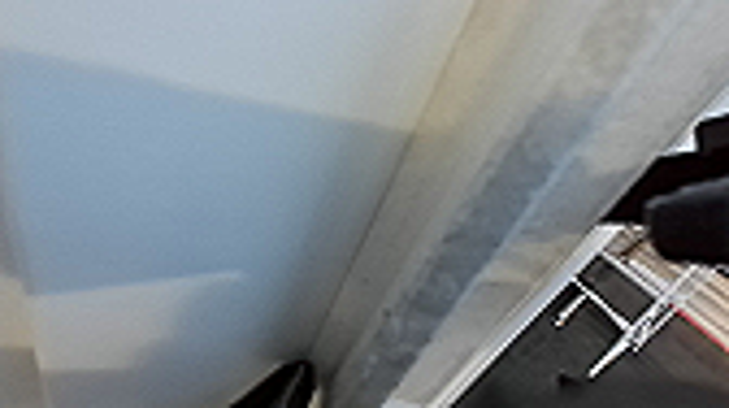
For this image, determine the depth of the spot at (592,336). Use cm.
approximately 173.2 cm
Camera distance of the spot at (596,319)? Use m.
approximately 1.842 m
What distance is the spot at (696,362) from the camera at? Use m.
approximately 1.839 m
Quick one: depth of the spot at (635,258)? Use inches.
approximately 66.1 in
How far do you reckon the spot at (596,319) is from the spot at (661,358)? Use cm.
approximately 32.7 cm
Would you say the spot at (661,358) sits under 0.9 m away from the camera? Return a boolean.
false
